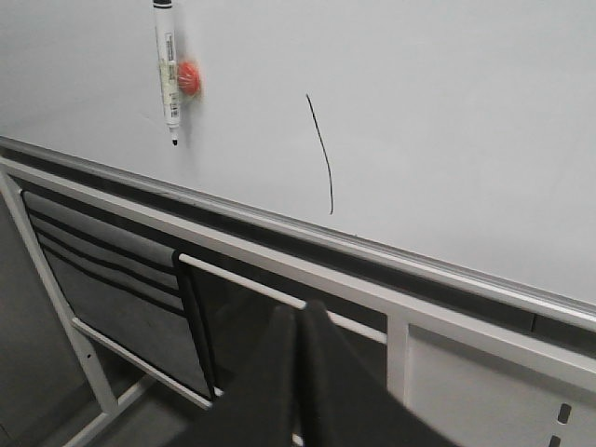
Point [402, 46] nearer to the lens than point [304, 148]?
Yes.
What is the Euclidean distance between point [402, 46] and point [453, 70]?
0.037 m.
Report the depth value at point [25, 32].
0.550 m.
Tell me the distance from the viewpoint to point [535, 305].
0.329 m.
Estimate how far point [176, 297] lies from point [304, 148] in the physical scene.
0.358 m.
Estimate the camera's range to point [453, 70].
0.291 m.
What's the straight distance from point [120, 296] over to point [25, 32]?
0.408 m.
